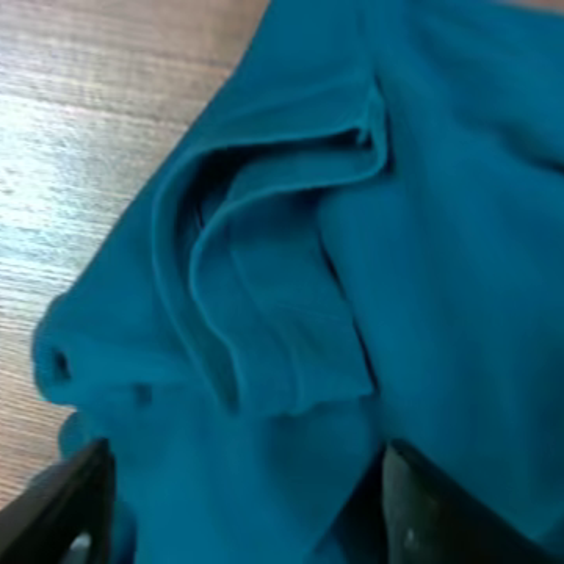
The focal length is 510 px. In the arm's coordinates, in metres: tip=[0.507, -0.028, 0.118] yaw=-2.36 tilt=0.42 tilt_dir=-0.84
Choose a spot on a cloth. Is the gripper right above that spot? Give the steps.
Cloth: pixel (425, 257)
Going straight down, the gripper lands at: (244, 369)
Gap right in the image ≈ 0.070 m
Gap up in the image ≈ 0.041 m
Image right, in the arm's axes = (cos(yaw), sin(yaw)) = (cos(-2.36), sin(-2.36)) = (-0.710, -0.704)
Image up, in the arm's axes = (-sin(yaw), cos(yaw)) = (0.704, -0.710)
Move = gap right · image right + gap up · image up = 0.070 · (-0.710, -0.704) + 0.041 · (0.704, -0.710) = (-0.021, -0.078) m
Target = tip + move = (0.507, -0.028) + (-0.021, -0.078) = (0.486, -0.106) m
Distance to move = √((-0.021)² + (-0.078)²) = 0.081 m
Lined up (within 0.02 m)? 0.081 ≥ 0.02, so no
